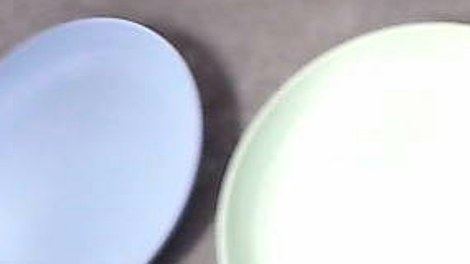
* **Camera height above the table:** 0.361 m
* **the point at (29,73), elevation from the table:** 0.016 m
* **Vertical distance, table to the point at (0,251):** 0.000 m
